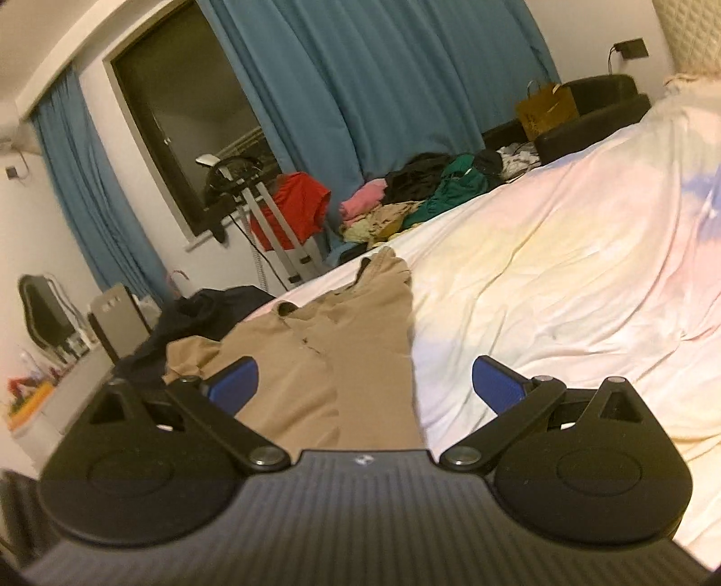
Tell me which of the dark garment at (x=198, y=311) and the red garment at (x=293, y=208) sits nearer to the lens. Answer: The dark garment
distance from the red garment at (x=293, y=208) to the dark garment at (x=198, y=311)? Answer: Around 0.76 m
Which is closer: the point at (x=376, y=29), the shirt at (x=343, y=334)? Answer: The shirt at (x=343, y=334)
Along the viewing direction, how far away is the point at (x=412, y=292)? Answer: Around 0.51 m
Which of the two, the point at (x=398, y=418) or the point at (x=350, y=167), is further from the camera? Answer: The point at (x=350, y=167)
